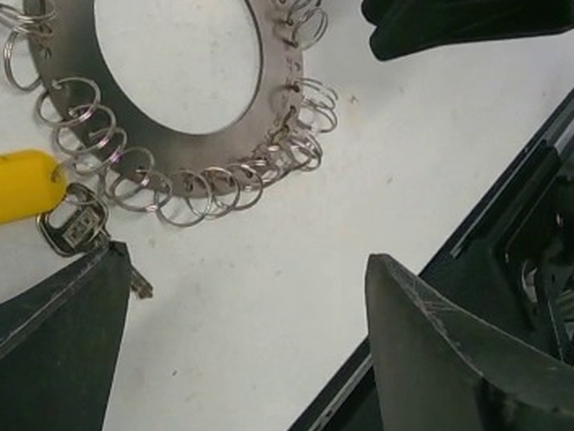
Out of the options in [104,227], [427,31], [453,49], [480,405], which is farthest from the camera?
[453,49]

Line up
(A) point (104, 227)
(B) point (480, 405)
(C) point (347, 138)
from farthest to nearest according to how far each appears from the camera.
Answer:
(C) point (347, 138), (A) point (104, 227), (B) point (480, 405)

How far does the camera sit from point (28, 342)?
90 millimetres

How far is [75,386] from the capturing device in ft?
0.37

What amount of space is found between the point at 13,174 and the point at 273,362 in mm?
140

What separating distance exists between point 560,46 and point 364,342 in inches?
14.15

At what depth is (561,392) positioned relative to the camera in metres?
0.07

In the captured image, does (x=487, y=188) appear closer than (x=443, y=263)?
No

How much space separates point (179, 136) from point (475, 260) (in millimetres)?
234

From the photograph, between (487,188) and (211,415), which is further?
(487,188)

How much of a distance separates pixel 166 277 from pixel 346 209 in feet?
0.38

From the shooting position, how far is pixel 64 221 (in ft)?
0.73

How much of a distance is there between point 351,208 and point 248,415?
0.12 metres

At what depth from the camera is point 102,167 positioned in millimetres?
222

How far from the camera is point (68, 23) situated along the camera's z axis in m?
0.23

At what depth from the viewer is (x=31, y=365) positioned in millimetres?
92

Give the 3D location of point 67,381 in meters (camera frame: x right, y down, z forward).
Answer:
(-0.037, 0.028, 0.108)

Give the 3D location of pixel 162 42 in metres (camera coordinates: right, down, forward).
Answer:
(-0.052, -0.072, 0.262)

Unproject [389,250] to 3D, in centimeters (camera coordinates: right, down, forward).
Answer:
(5.6, 1.9, 35.2)

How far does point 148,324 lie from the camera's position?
0.24 metres

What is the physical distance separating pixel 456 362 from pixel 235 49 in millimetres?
230

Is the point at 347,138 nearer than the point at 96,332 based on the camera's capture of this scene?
No

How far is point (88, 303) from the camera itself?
11.8 centimetres
